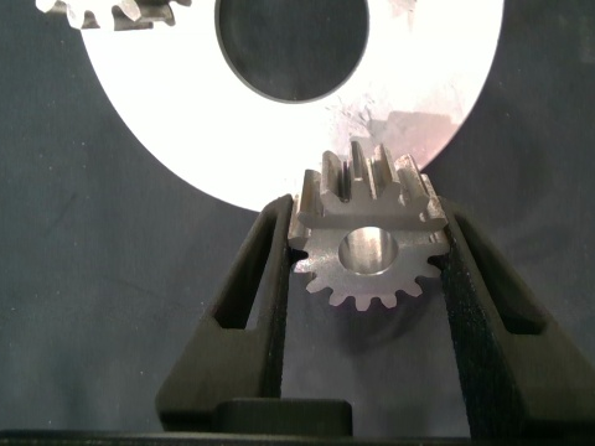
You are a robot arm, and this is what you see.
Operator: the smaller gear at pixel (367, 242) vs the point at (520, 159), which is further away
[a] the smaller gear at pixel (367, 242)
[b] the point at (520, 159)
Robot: [b] the point at (520, 159)
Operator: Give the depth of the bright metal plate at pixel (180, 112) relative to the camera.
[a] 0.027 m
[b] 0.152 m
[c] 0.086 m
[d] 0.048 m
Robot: [b] 0.152 m
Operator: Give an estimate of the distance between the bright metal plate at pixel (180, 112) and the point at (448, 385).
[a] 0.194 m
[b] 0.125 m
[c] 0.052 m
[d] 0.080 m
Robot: [a] 0.194 m
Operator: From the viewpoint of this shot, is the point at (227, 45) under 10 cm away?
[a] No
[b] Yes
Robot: [a] No
